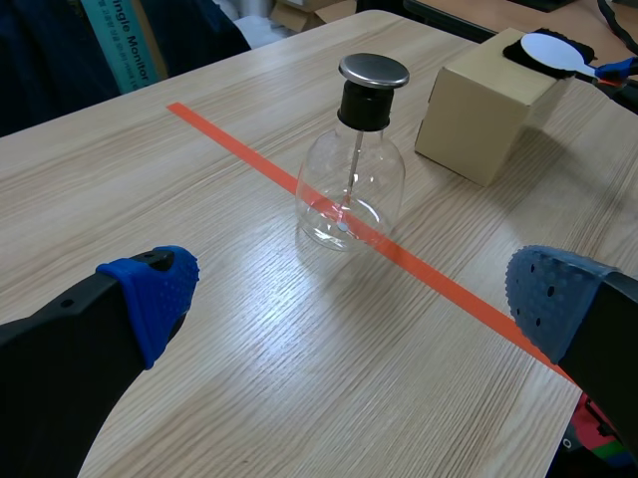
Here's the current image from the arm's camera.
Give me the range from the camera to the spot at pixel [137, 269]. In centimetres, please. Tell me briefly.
8.6cm, roughly.
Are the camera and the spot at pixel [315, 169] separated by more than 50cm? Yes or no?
no
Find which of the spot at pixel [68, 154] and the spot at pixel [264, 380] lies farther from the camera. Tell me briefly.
Looks like the spot at pixel [68, 154].
